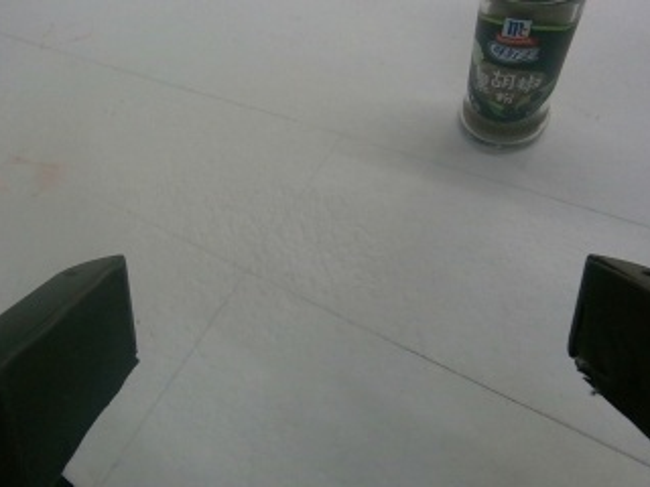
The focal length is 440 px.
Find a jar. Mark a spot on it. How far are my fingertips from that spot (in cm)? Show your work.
Where the fingertips would meet: at (345, 268), depth ~ 11.2 cm
Jar: at (516, 70), depth ~ 17.8 cm
Forward = object depth - fingertip depth = 17.8 - 11.2 = 6.6 cm
Right of the fingertips ~ 7.5 cm
Down from the fingertips ~ -7.7 cm
Distance = sqrt(forward**2 + right**2 + down**2) = sqrt(6.6**2 + 7.5**2 + (-7.7)**2) = 12.6 cm
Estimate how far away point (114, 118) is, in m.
0.283
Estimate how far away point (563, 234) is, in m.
0.189
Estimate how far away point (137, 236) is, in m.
0.231
